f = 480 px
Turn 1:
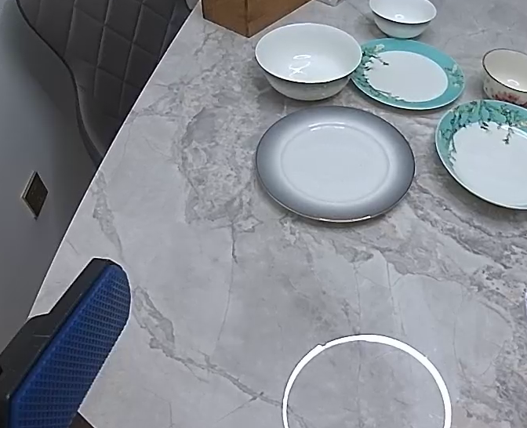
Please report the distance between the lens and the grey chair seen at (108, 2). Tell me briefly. Roughly 102 cm.
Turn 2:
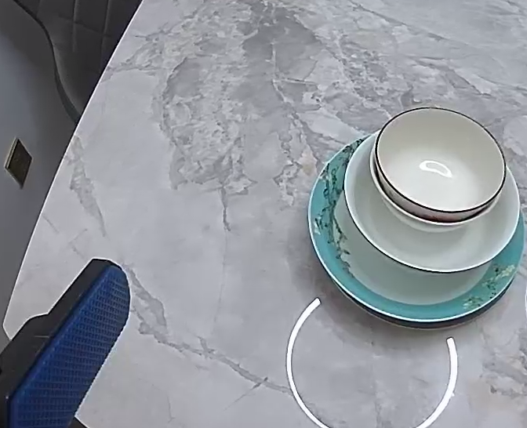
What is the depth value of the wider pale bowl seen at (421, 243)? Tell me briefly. The depth is 40 cm.
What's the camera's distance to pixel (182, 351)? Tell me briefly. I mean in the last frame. I'd estimate 45 cm.
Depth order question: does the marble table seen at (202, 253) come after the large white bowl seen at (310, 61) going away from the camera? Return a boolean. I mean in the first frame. false
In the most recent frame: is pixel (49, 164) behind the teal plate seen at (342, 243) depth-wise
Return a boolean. true
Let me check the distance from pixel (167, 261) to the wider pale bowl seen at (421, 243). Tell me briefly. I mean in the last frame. Straight line: 26 cm.
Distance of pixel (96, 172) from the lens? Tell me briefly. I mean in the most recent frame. Its depth is about 56 cm.
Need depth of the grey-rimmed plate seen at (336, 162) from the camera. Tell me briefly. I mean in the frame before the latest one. 59 cm.
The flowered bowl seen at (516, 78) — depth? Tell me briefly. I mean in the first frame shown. The camera is 67 cm from the flowered bowl seen at (516, 78).
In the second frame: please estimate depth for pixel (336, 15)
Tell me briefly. The camera is 69 cm from pixel (336, 15).
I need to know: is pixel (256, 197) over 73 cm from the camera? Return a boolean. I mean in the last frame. false
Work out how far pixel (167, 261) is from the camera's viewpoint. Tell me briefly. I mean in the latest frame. Its depth is about 50 cm.
